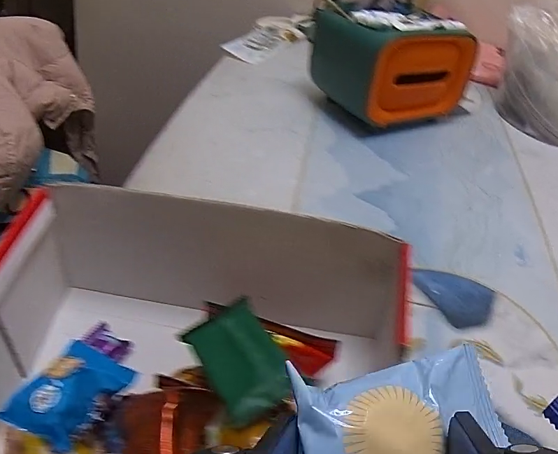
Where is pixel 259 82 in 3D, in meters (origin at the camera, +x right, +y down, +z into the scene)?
(-0.034, -0.220, 0.778)

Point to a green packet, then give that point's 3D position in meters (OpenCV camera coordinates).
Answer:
[240, 366], at (-0.024, 0.080, 0.299)

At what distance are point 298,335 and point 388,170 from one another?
31.5cm

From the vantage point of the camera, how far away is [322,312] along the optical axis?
407 mm

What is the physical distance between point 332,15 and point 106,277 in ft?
1.44

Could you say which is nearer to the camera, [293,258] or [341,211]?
[293,258]

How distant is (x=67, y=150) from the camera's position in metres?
1.13

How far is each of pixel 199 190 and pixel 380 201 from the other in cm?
19.6

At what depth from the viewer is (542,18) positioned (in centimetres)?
69.0

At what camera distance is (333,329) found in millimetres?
417

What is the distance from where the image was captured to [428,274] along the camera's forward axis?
0.49m

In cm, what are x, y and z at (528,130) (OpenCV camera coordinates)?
(38.3, -16.2, 74.9)

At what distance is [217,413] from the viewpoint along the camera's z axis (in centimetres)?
29.9

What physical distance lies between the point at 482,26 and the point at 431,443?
1.10 m

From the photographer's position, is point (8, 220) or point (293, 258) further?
point (8, 220)

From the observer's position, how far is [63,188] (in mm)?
375

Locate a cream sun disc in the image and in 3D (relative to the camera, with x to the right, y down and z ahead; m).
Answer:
[387, 450], at (0.028, 0.060, 0.131)

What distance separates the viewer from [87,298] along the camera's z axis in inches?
16.92

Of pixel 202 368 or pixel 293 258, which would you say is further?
pixel 293 258
